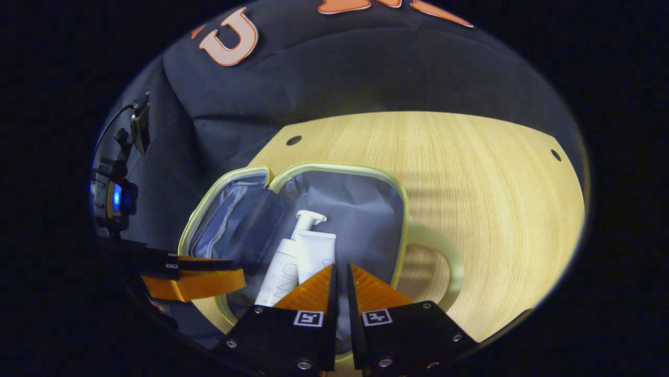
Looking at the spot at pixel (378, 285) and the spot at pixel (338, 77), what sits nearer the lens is the spot at pixel (378, 285).
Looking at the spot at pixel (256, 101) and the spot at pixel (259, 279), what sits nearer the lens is the spot at pixel (259, 279).
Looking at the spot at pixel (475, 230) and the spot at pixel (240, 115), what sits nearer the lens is the spot at pixel (475, 230).
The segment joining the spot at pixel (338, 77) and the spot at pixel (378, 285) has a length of 20.5 inches.
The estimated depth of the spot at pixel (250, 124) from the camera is 23.7 inches.
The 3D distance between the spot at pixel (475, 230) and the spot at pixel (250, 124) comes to 32.2 inches.
